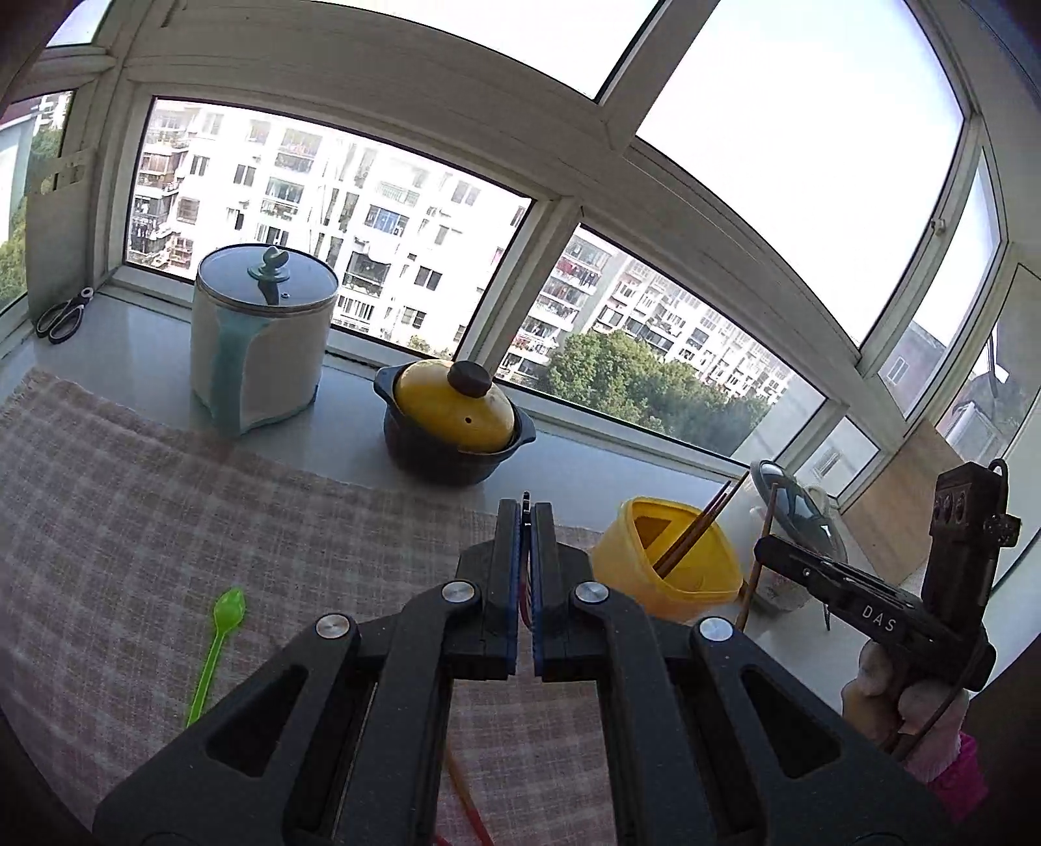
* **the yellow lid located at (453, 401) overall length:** 143mm
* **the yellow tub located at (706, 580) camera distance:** 368mm
